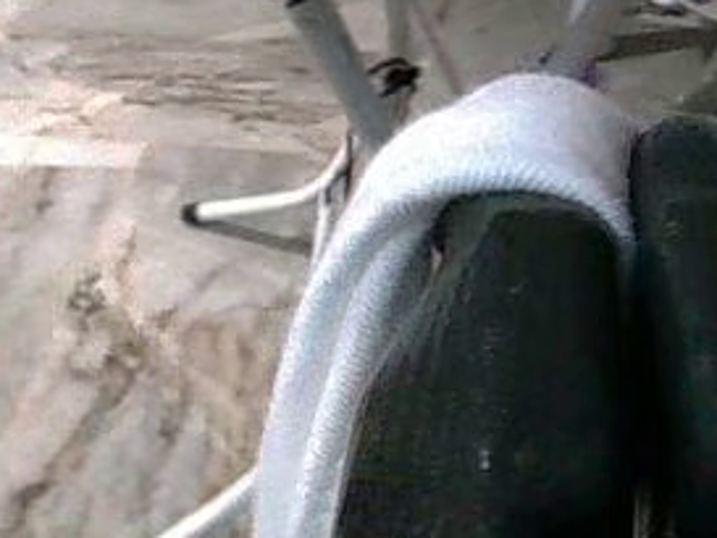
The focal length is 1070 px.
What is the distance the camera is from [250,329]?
3.999 ft

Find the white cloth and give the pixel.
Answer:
(413, 269)

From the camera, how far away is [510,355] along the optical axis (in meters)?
0.063

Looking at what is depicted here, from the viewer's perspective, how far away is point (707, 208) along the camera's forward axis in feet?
0.242

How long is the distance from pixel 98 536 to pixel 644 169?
1020 mm

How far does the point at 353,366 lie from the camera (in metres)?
0.089

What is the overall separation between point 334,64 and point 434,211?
2.171ft

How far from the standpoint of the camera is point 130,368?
118.2 cm

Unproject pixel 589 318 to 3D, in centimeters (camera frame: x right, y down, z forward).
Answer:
(1.4, 0.3, 6.7)

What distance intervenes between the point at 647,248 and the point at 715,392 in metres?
0.015

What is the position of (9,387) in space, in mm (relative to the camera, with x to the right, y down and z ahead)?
(-349, 114, 1170)

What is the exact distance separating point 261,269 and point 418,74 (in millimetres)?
446

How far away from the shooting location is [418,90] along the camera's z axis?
93.4 cm

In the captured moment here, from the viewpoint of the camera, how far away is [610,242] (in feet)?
0.247

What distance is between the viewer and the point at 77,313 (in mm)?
1241
